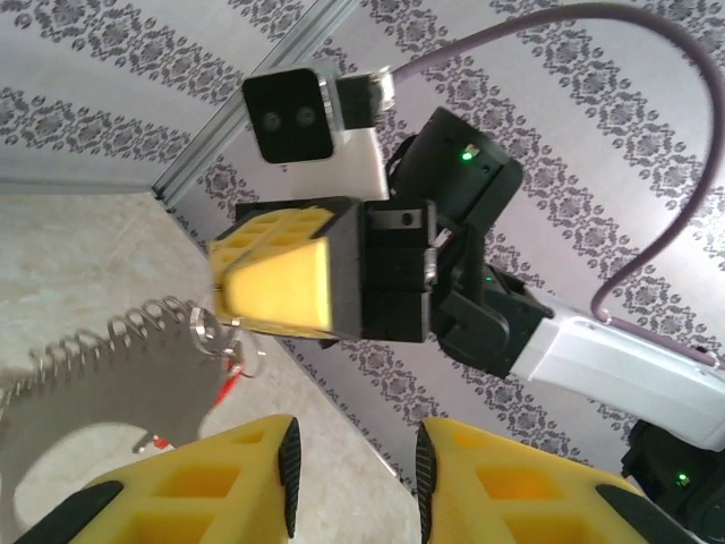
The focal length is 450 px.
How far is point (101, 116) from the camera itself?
0.55 m

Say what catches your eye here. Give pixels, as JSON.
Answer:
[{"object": "keyring", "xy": [206, 332]}, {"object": "keys", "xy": [232, 384]}]

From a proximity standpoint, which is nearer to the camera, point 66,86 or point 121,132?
point 66,86

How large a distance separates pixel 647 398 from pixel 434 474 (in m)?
0.30

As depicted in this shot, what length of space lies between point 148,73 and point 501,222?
0.54 meters

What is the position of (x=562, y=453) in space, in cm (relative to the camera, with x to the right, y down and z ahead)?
(35.0, 30.0, 74.5)

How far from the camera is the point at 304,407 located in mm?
647

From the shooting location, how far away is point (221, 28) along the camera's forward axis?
579 millimetres

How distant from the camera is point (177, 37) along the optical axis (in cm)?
53.6

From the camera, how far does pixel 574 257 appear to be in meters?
0.69

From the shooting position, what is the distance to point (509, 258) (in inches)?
27.89

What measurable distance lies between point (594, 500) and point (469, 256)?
22.9cm

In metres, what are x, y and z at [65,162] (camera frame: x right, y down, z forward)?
(-0.374, -0.146, 0.569)

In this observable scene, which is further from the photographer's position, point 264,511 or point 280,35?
point 280,35

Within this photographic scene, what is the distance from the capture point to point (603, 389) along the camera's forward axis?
1.002 feet

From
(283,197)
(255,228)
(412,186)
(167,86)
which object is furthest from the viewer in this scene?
(283,197)

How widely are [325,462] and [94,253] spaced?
0.40m

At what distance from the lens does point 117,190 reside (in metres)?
0.66
